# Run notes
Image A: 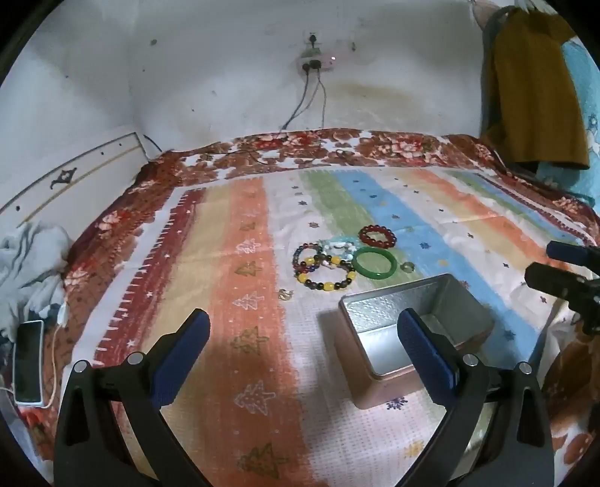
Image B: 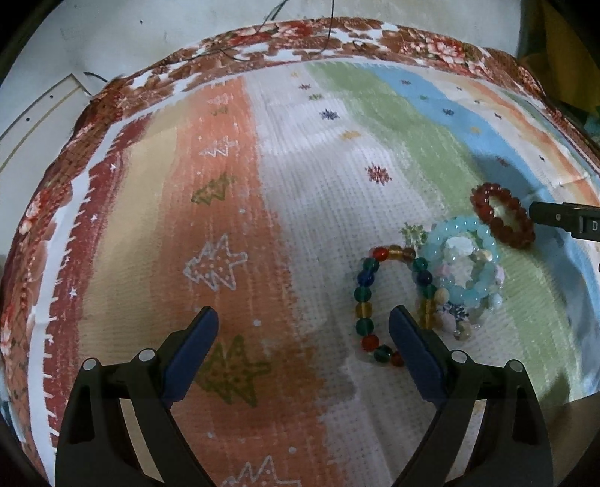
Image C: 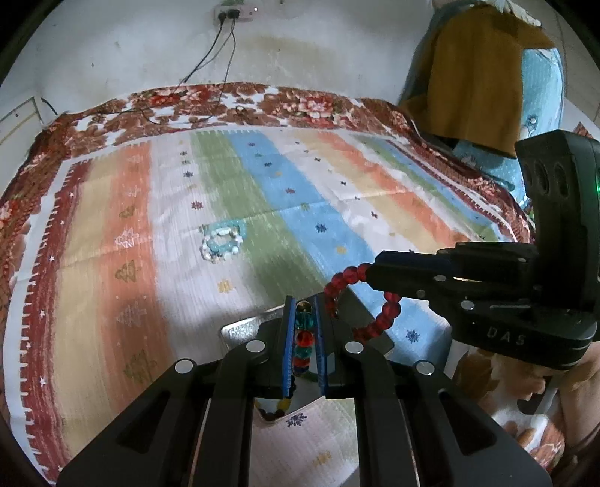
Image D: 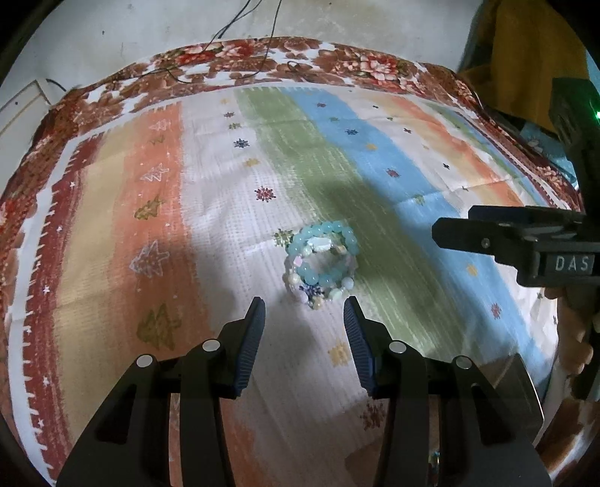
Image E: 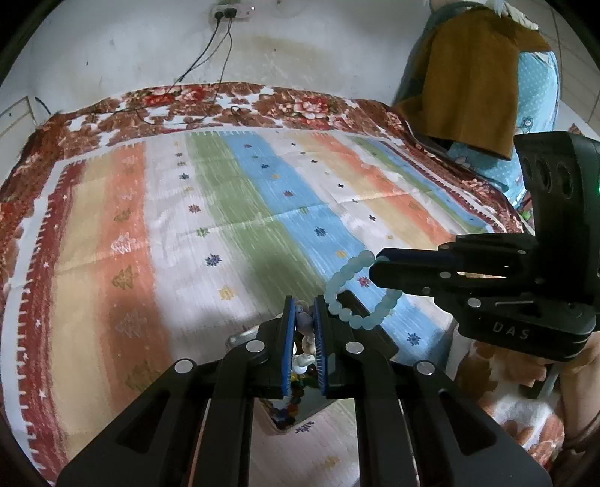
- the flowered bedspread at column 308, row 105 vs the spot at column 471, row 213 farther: the flowered bedspread at column 308, row 105
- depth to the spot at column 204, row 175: 43.8 cm
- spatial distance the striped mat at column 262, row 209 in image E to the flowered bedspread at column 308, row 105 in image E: 77.2 cm
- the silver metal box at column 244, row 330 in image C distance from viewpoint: 18.7 cm
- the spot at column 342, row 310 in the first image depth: 20.0 cm
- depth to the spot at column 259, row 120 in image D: 34.3 cm
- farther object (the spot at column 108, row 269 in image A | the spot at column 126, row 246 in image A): the spot at column 126, row 246 in image A
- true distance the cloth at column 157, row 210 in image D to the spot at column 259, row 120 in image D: 23.4 cm
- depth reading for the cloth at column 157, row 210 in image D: 21.3 cm
